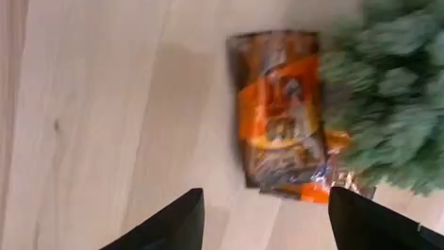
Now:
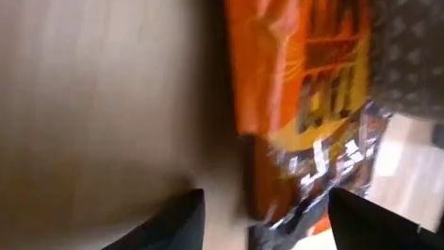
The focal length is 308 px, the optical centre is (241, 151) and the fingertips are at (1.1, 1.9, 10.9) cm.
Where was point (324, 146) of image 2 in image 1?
[288, 149]
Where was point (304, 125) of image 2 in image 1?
[273, 138]
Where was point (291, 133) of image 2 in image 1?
[263, 143]
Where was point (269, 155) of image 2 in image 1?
[253, 149]
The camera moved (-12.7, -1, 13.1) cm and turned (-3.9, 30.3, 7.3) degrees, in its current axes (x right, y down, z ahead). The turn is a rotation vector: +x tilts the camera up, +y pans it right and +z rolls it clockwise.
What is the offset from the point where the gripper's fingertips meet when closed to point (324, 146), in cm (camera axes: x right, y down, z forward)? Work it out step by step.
Same point in image 1: (288, 149)
Lens distortion: small
Without the rotation = (288, 149) rotated by (3.9, -30.3, -7.3) degrees = (117, 131)
Shift in x = 117 - 324 = -207 px
Pixels from centre = 117 - 241 = -124 px
Depth = (focal length · move right - pixels from centre · move ahead) / shift = (308 · (-12.7) - (-124) · 13.1) / (-207) = (-3911.6 - (-1624.4)) / (-207) = -2287.2 / (-207) = 11.0 cm
Right of the camera = (x - centre x) · depth / focal length = (324 - 241) · 11.0 / 308 = 3.0 cm
Down from the camera = (y - centre y) · depth / focal length = (146 - 151) · 11.0 / 308 = -0.2 cm
From the fingertips = (right, down, depth) - fingertips = (3.0, -0.2, 11.0) - (1.1, 1.9, 10.9) = (1.9, -2.1, 0.1) cm
Would closing now pinch that exact spot? no
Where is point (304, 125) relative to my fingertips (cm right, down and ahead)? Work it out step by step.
Same point in image 1: (273, 138)
Lens distortion: small
Without the rotation = (273, 138) rotated by (3.9, -30.3, -7.3) degrees = (98, 121)
Shift in x = 98 - 304 = -206 px
Pixels from centre = 98 - 241 = -143 px
Depth = (focal length · move right - pixels from centre · move ahead) / shift = (308 · (-12.7) - (-143) · 13.1) / (-206) = (-3911.6 - (-1873.3)) / (-206) = -2038.3 / (-206) = 9.9 cm
Right of the camera = (x - centre x) · depth / focal length = (304 - 241) · 9.9 / 308 = 2.0 cm
Down from the camera = (y - centre y) · depth / focal length = (125 - 151) · 9.9 / 308 = -0.8 cm
From the fingertips = (right, down, depth) - fingertips = (2.0, -0.8, 9.9) - (1.1, 1.9, 10.9) = (0.9, -2.7, -1.0) cm
Would closing now pinch that exact spot? no
